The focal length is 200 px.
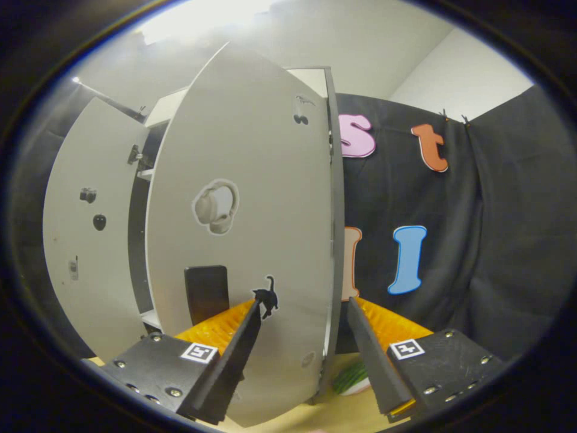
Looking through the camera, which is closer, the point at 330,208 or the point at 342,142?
the point at 330,208

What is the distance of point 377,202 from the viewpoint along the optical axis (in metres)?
0.66

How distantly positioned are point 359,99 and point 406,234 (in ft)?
2.38

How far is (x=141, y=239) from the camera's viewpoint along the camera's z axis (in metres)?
0.42

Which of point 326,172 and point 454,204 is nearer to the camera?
point 326,172

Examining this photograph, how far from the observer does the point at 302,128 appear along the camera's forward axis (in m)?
0.27

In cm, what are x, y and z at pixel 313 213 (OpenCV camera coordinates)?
(3.6, -0.5, 27.4)

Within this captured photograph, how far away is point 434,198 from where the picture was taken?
62.9 cm

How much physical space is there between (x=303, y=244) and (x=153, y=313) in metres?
0.54

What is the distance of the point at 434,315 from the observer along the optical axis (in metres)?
0.58

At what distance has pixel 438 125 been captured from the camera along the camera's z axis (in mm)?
654

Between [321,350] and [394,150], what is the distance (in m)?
0.81

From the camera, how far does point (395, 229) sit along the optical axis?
0.65m

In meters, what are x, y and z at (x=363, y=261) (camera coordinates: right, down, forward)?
(0.277, 0.188, 0.654)

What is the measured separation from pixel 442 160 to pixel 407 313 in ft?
2.59

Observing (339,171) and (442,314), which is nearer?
(339,171)

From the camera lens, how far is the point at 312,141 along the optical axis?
287 millimetres
